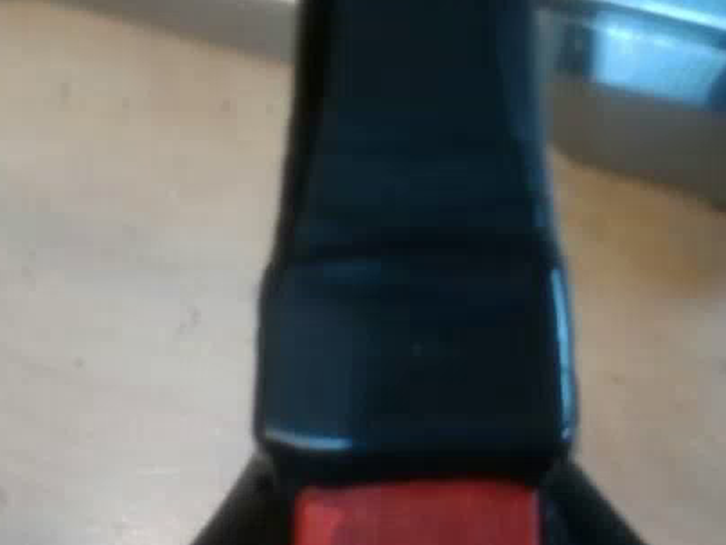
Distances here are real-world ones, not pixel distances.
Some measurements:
| the spot at (x=705, y=412) ↔ the spot at (x=669, y=62) distance | 9 cm. |
| the spot at (x=628, y=421) vs the spot at (x=362, y=222) depth delta | 17 cm. |
| camera-to-spot at (x=723, y=231) distance | 27 cm. |
